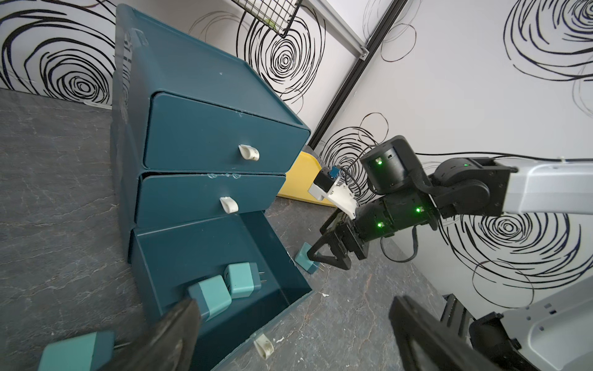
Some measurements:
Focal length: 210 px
If the image were rotated by two quarter turns, would the drawer at pixel [196, 132] sit on the right or left? Answer in JSON.

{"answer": "right"}

After turning this image 90 degrees to the left, is the drawer at pixel [196, 132] in the bottom or top half? Answer in JSON.

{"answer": "bottom"}

